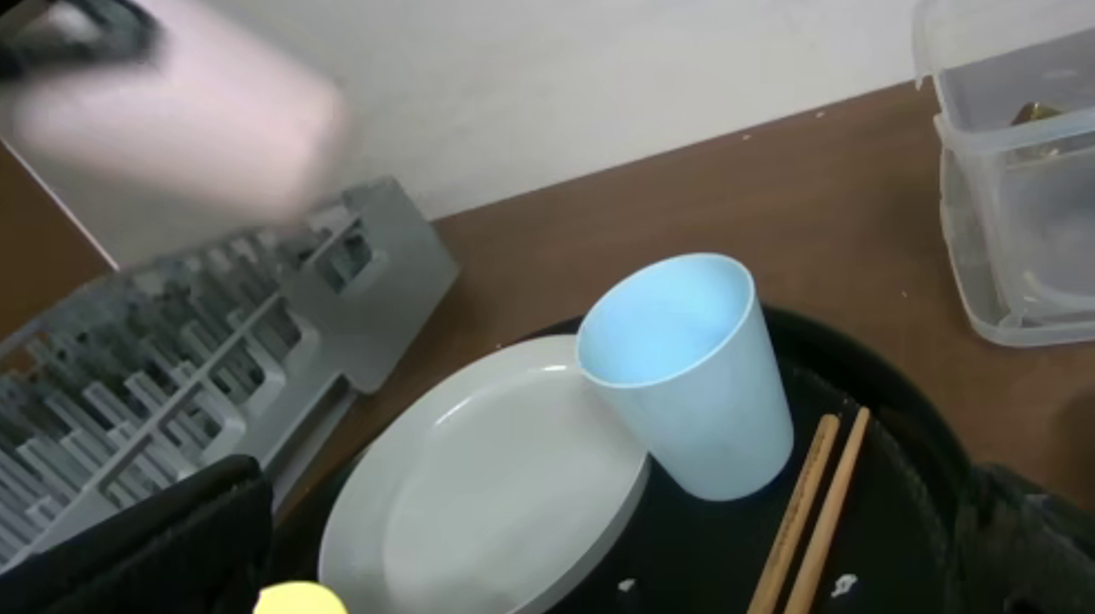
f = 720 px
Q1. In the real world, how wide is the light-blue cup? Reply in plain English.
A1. I'd estimate 6.5 cm.

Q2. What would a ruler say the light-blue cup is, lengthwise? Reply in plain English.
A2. I'd put the light-blue cup at 10.1 cm.

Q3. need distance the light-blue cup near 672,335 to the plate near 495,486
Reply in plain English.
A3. I'd say 13.4 cm.

